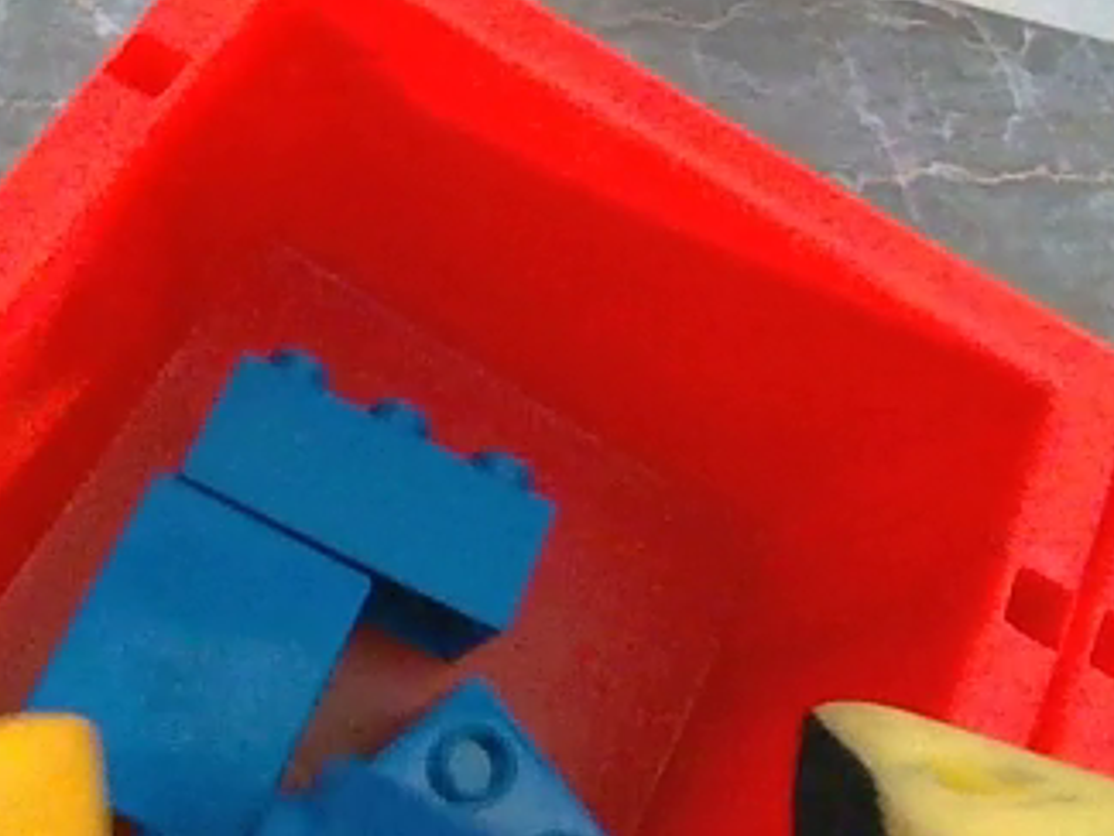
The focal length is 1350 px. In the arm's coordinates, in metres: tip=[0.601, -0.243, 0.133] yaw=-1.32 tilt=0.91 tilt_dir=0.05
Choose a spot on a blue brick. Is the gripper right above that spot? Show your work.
Blue brick: pixel (207, 638)
Going straight down, the gripper lands at: (290, 834)
Gap right in the picture: about -0.011 m
Gap up in the picture: about 0.022 m
Picture right, in the arm's axes = (cos(yaw), sin(yaw)) = (cos(-1.32), sin(-1.32)) = (0.248, -0.969)
Picture up, in the arm's axes = (-sin(yaw), cos(yaw)) = (0.969, 0.248)
Move = gap right * picture right + gap up * picture up = -0.011 * (0.248, -0.969) + 0.022 * (0.969, 0.248) = (0.019, 0.016) m
New position = tip + move = (0.601, -0.243) + (0.019, 0.016) = (0.620, -0.227) m
Distance to move = sqrt(0.019^2 + 0.016^2) = 0.025 m
Lined up (within 0.02 m)? 0.025 >= 0.02, so no
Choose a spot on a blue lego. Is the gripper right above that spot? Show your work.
Blue lego: pixel (467, 758)
Going straight down, the gripper lands at: (290, 834)
Gap right in the picture: about 0.021 m
Gap up in the picture: about 0.008 m
Picture right, in the arm's axes = (cos(yaw), sin(yaw)) = (cos(-1.32), sin(-1.32)) = (0.248, -0.969)
Picture up, in the arm's axes = (-sin(yaw), cos(yaw)) = (0.969, 0.248)
Move = gap right * picture right + gap up * picture up = 0.021 * (0.248, -0.969) + 0.008 * (0.969, 0.248) = (0.013, -0.018) m
New position = tip + move = (0.601, -0.243) + (0.013, -0.018) = (0.614, -0.261) m
Distance to move = sqrt(0.013^2 + (-0.018)^2) = 0.022 m
Lined up (within 0.02 m)? 0.022 >= 0.02, so no
